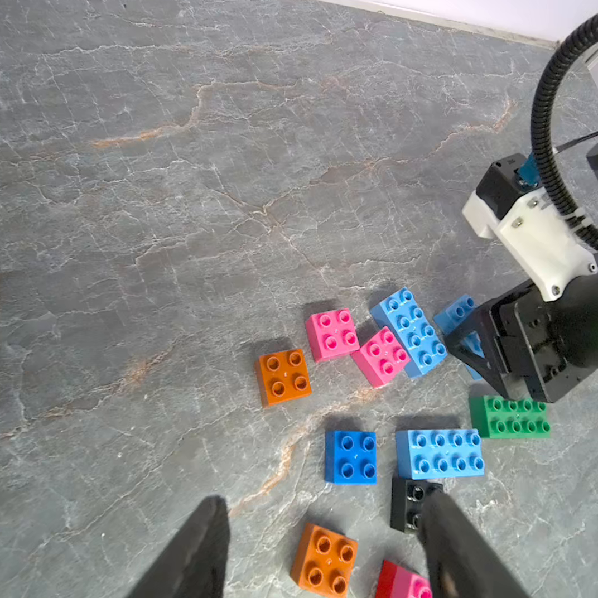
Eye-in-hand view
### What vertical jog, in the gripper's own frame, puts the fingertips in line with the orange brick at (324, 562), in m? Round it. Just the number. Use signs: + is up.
-0.15

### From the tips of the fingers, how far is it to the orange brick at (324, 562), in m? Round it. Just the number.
0.17

